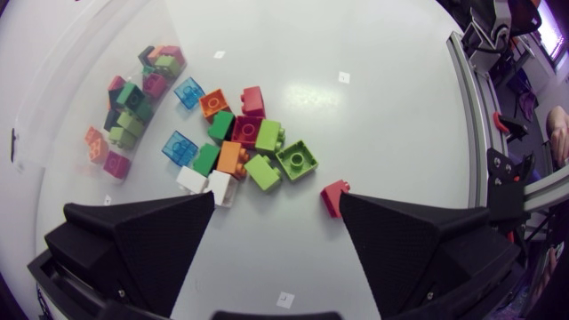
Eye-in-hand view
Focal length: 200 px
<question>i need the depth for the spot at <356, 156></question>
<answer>21.5 centimetres</answer>
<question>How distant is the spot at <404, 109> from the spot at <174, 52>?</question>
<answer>33.8 centimetres</answer>
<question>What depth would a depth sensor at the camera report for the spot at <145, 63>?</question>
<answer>20.5 centimetres</answer>
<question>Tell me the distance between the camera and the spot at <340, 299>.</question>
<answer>16.0 centimetres</answer>
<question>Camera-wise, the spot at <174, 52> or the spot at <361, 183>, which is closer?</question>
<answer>the spot at <361, 183></answer>
